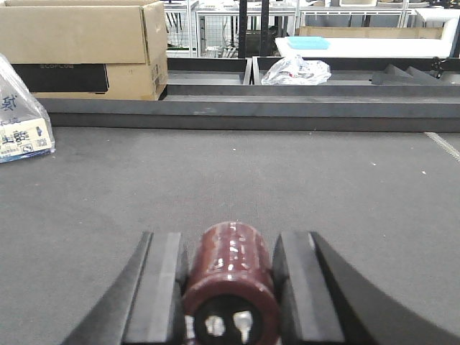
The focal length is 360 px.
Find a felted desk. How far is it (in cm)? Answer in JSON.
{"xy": [215, 172], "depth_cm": 71.5}
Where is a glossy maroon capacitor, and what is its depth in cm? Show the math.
Location: (231, 277)
Edges: (187, 283), (272, 283)
Size in the image = 272 - 187 = 85 px
Physical size: about 2.3 cm
Depth = focal length * physical size / size in the image = 360 * 2.3 / 85 = 9.7 cm
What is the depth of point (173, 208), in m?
0.61
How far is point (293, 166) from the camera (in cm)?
73.6
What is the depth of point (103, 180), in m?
0.69
